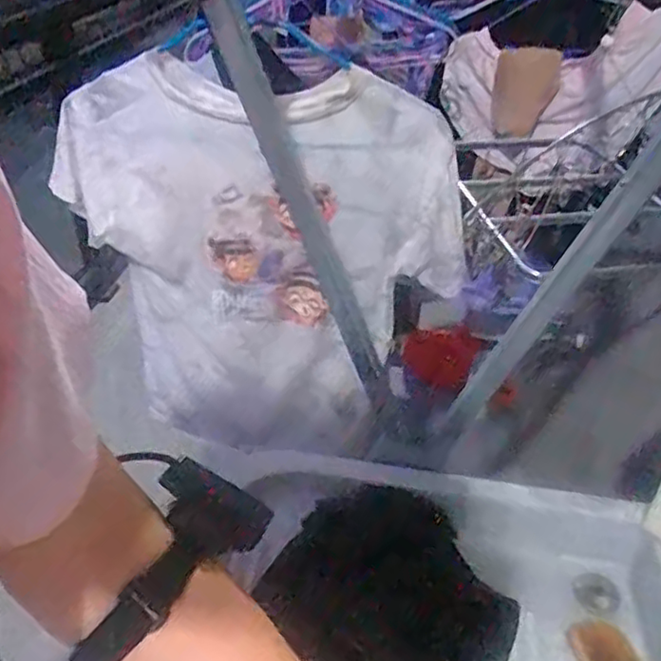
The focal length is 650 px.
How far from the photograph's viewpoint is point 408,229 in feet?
2.618

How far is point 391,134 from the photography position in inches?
29.66

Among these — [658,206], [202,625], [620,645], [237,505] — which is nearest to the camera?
[202,625]

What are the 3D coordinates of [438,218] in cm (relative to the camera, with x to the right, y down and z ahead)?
(12.8, -13.3, 77.6)

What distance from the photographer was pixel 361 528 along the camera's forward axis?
2.329ft

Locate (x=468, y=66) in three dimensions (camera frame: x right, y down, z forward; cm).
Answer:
(34.5, -66.1, 162.8)

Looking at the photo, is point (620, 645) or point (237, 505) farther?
point (620, 645)

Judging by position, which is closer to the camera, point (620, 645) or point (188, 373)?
point (620, 645)

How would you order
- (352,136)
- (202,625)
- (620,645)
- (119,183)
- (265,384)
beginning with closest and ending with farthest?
(202,625) → (620,645) → (352,136) → (119,183) → (265,384)

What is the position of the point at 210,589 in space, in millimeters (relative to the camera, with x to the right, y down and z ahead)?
(-68, 146, 367)

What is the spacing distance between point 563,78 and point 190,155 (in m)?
1.288

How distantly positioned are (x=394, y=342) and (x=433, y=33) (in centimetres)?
78.0

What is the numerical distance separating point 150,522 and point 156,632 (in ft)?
0.185

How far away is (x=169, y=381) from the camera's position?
100.6 cm

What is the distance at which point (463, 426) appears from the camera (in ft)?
4.203

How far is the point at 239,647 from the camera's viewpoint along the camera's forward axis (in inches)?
14.01

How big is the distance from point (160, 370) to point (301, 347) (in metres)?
0.249

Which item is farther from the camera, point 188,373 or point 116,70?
point 188,373

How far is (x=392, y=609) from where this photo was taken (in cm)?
65.7

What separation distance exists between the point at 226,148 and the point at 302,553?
46.3 cm

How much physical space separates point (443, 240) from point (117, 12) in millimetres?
443

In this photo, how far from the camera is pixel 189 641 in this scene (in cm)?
35.1

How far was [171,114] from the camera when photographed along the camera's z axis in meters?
0.745
